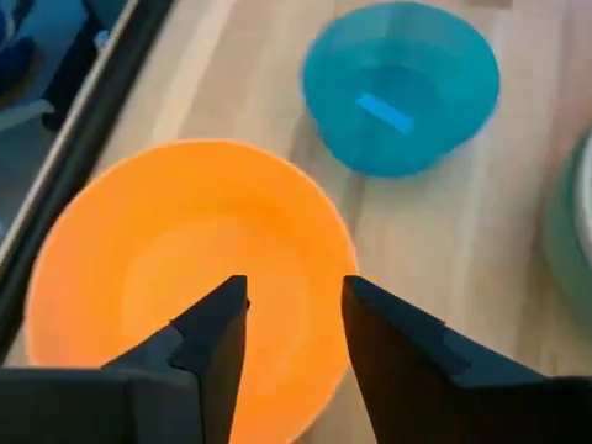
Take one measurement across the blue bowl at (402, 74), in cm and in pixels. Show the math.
Physical span ≈ 11.8 cm
Edge pixels: (318, 125), (485, 42)
Span in the image = √((485 − 318)² + (125 − 42)²) = 186 px
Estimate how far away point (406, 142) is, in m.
0.274
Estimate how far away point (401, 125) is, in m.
0.282
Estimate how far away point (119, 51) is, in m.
0.337
